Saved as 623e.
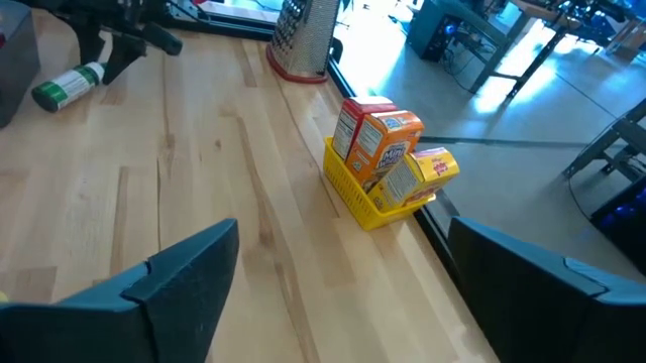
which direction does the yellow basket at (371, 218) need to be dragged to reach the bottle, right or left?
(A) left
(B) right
(A)
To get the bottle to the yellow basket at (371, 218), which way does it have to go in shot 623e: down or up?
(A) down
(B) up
(A)
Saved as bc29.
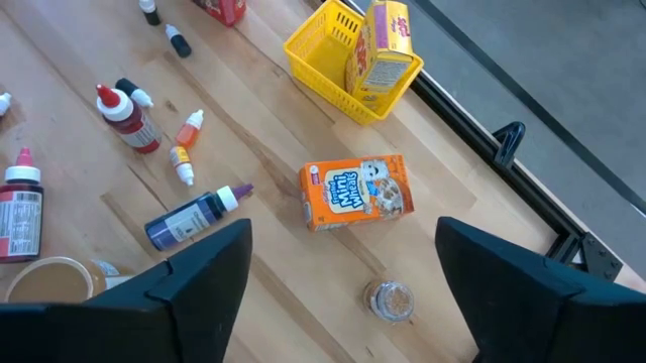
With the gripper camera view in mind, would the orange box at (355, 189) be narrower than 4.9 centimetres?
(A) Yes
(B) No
(B)
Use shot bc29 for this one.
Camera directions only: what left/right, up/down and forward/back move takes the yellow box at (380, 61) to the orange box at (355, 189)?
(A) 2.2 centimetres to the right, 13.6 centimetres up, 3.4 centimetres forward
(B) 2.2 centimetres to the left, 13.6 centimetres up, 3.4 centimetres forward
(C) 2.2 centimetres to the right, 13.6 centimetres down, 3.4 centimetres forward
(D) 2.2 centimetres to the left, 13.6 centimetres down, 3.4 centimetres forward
(D)
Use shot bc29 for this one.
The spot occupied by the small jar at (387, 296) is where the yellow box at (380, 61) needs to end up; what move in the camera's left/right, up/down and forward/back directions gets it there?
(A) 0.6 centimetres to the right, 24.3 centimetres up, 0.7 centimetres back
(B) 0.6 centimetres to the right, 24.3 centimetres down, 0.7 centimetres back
(B)
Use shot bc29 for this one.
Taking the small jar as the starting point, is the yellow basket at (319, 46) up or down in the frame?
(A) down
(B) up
(B)
